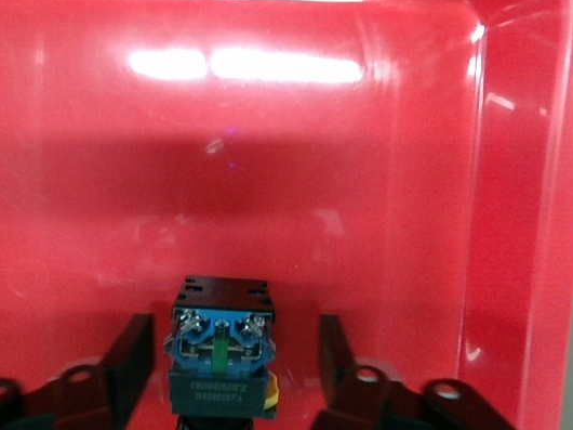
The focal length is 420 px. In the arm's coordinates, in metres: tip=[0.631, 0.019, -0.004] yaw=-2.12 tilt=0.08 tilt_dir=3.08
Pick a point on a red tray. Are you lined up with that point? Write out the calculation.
Red tray: pixel (336, 105)
Where the gripper would land: (235, 333)
Error right in the picture ≈ 0.040 m
Error up in the picture ≈ 0.088 m
Picture right, in the arm's axes = (cos(yaw), sin(yaw)) = (cos(-2.12), sin(-2.12)) = (-0.522, -0.853)
Picture up, in the arm's axes = (-sin(yaw), cos(yaw)) = (0.853, -0.522)
Move = error right × picture right + error up × picture up = 0.040 × (-0.522, -0.853) + 0.088 × (0.853, -0.522) = (0.054, -0.080) m
Goal = tip + move = (0.631, 0.019) + (0.054, -0.080) = (0.685, -0.061) m
Distance to move = √(0.054² + (-0.080)²) = 0.097 m
Lined up (within 0.02 m)? 0.097 ≥ 0.02, so no
